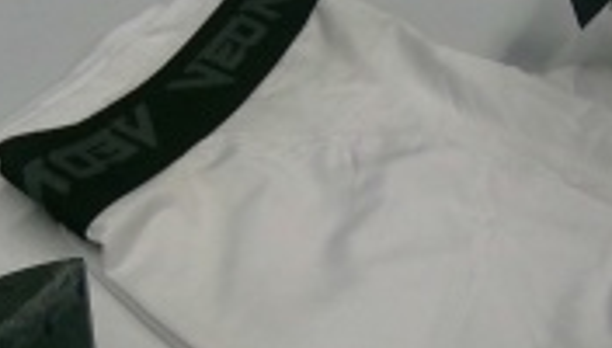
Estimate how far from the lens point (544, 50) is. Use meters.
0.377 m

Can you tell me whether point (12, 36) or point (300, 318) is closer to the camera?
point (300, 318)

Find how much deeper point (172, 8) is than point (50, 137) in this image. Use meters.
0.084 m

How far from the camera would you say point (610, 175) is (meters)?
0.278 m

